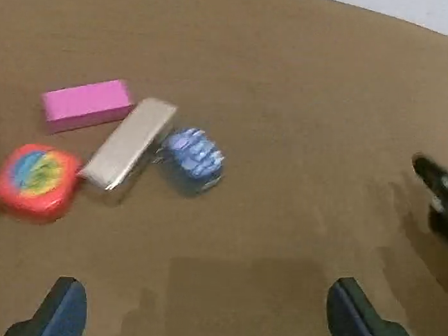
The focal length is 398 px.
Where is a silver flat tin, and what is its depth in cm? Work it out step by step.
Location: (133, 150)
Endpoints: (114, 130), (148, 159)
Size in pixels = √((148 - 114)² + (159 - 130)²) = 45 px
Actual size ≈ 3.0 cm
Depth = focal length · actual size / size in pixels = 398 · 3.0 / 45 = 26.5 cm
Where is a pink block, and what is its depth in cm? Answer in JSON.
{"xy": [85, 104], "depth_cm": 26.6}
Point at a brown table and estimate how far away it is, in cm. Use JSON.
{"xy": [275, 103], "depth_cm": 33.4}
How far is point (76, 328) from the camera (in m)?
0.098
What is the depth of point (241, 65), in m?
0.358
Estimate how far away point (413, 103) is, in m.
0.396
